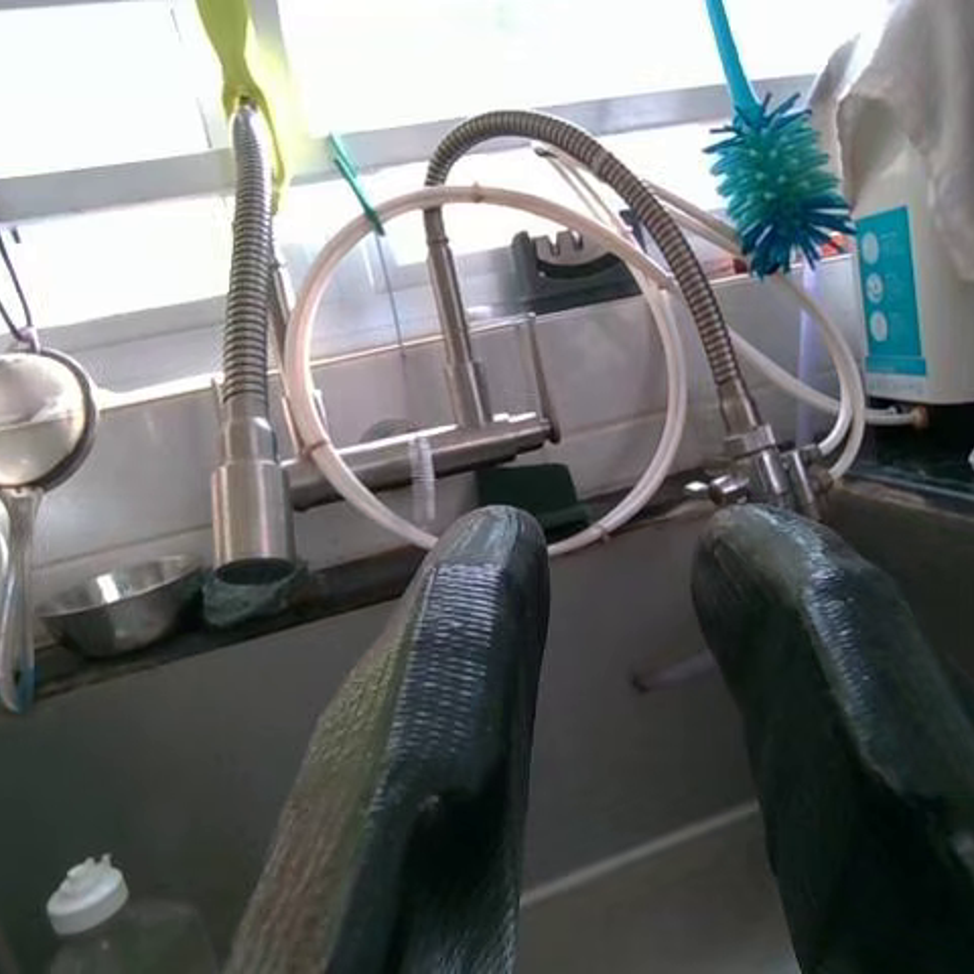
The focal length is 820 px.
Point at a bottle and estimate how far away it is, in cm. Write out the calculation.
Location: (114, 934)
Opposite edges: (47, 914), (195, 914)
Span in pixels = 195 − 47 = 148 px
Actual span ≈ 6.5 cm
Depth = focal length × actual span / span in pixels = 820 × 6.5 / 148 = 36.0 cm
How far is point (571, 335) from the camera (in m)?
0.537
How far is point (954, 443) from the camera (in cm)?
49.2
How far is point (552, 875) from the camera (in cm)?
51.4
